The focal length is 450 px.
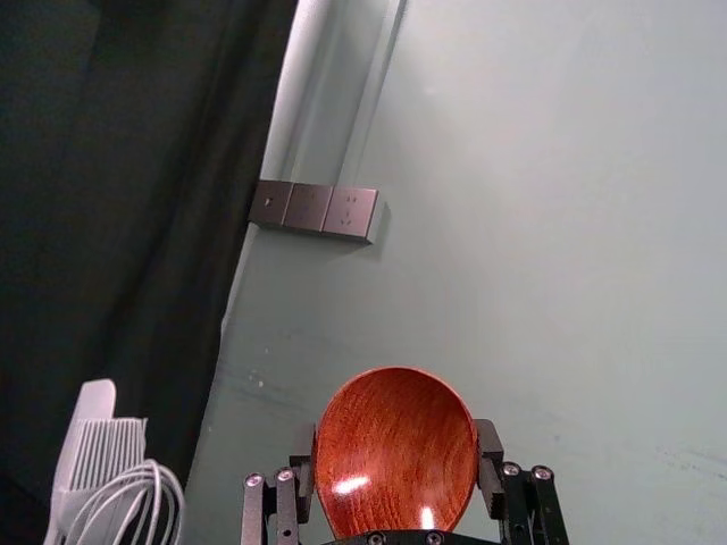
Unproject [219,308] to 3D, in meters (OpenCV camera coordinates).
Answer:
(-0.273, 0.066, 0.853)

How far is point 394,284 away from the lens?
0.74 m

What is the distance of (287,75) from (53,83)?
16.06 inches

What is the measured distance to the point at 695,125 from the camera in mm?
601

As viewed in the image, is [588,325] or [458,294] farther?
[458,294]

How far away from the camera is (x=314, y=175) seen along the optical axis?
849 millimetres

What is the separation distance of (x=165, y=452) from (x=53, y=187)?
482mm

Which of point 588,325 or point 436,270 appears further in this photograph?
point 436,270

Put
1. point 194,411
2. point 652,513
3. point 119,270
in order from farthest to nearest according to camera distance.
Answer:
point 194,411 → point 119,270 → point 652,513

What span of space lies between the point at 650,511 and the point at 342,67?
863 mm

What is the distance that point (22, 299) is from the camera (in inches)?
25.53

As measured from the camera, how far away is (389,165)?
0.79m

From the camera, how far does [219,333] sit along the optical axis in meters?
0.86

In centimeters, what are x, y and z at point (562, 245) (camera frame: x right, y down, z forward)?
(28.9, -4.0, 64.5)

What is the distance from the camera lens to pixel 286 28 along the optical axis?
0.89 metres

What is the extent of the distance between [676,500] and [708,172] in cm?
41.8

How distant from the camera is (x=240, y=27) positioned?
820 mm

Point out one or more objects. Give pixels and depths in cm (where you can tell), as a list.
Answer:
- socket panel (314, 210): 78.9 cm
- spoon bowl (395, 450)
